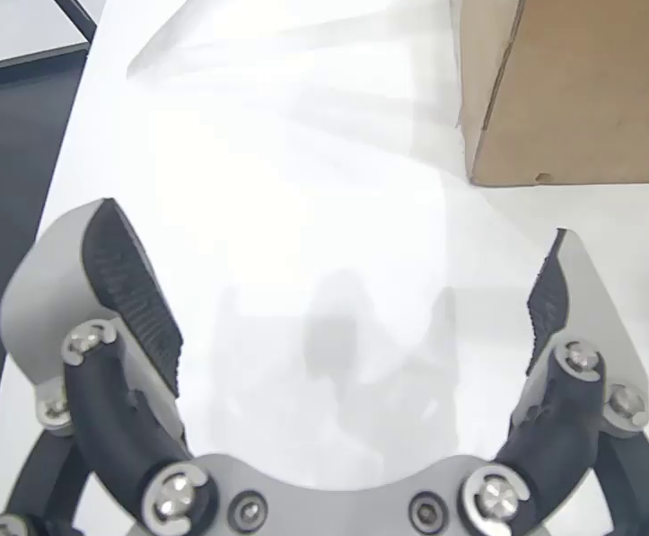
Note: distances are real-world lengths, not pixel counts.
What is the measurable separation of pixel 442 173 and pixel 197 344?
0.171 m

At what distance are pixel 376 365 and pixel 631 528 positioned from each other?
0.154 metres

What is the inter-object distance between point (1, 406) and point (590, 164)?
1.135 feet

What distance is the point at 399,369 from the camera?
0.224 metres

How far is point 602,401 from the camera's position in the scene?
8.1 cm

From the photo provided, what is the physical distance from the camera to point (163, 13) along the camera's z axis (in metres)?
0.329

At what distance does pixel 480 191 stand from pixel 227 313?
0.160 m

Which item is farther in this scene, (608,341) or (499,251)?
(499,251)

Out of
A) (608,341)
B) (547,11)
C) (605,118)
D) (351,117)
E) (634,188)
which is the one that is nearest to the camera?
(608,341)

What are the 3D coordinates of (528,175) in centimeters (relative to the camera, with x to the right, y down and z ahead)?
(11.2, -5.0, 22.8)

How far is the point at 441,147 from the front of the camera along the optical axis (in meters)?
0.255

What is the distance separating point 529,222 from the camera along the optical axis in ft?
0.767

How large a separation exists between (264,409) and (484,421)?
10.7cm

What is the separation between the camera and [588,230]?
226 mm

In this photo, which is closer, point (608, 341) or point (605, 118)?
point (608, 341)

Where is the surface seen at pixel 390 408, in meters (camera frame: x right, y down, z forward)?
(0.033, 0.068, 0.219)

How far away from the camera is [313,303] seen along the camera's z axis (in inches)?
9.47

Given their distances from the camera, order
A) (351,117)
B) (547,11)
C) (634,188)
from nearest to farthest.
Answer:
(547,11) < (634,188) < (351,117)

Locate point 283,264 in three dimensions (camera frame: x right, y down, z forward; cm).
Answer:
(-2.3, -0.2, 25.0)

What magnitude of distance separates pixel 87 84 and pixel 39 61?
1.445 ft

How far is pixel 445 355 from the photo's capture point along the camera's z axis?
222 millimetres

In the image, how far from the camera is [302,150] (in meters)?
0.270

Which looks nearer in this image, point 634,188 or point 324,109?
point 634,188
